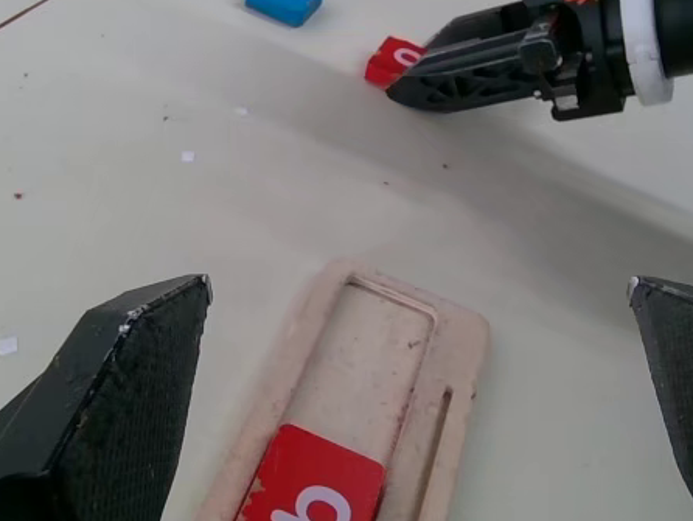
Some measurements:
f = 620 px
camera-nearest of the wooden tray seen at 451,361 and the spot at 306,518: the spot at 306,518
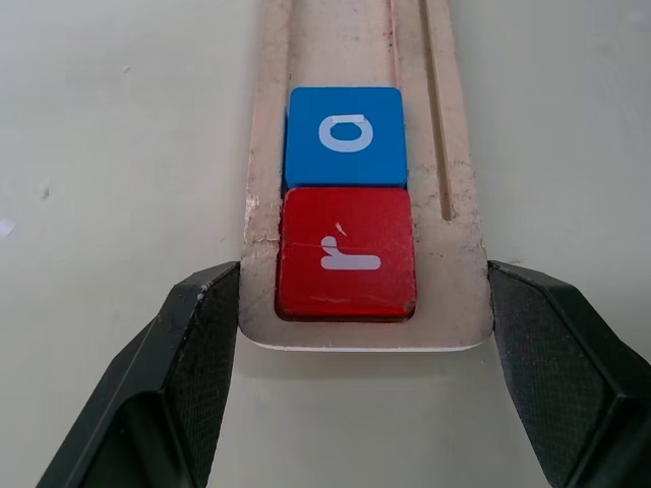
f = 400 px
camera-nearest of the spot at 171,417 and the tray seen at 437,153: the spot at 171,417
